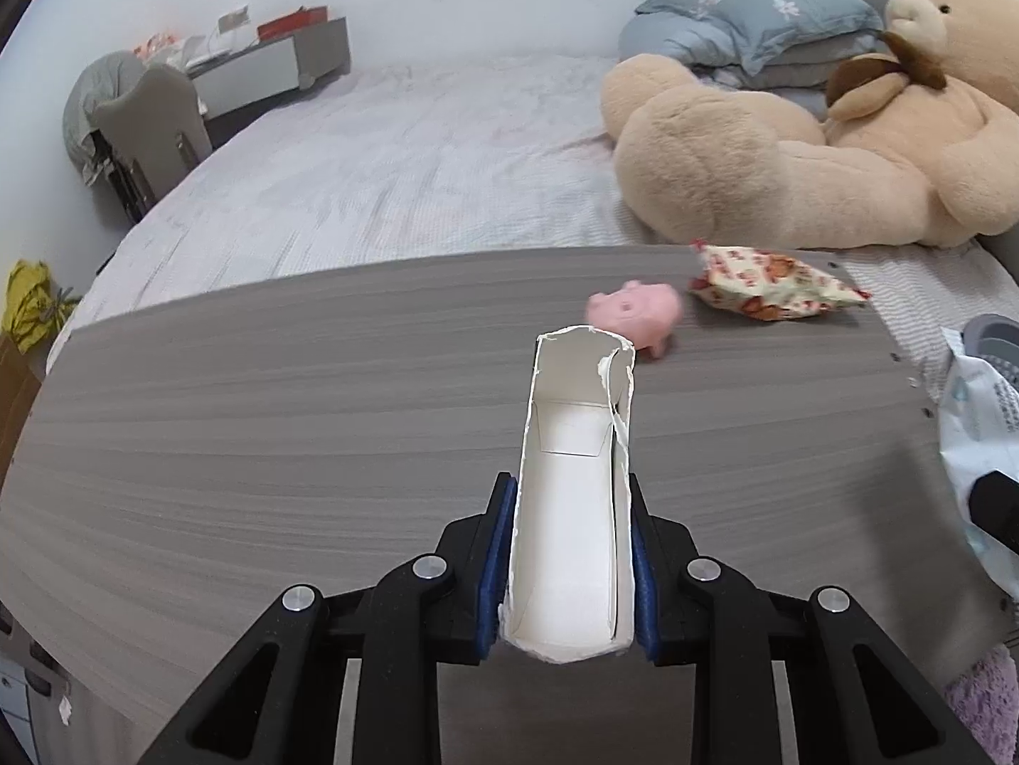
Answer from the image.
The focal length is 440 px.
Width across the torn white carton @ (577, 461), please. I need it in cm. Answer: 2.5 centimeters
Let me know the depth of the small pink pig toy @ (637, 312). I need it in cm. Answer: 20.8 centimeters
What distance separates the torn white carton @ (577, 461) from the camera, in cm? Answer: 9.9 centimeters
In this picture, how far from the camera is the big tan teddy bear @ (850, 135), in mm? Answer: 569 millimeters
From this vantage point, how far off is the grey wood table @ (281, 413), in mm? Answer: 196 millimeters
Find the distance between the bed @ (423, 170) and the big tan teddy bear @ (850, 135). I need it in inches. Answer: 29.0 inches
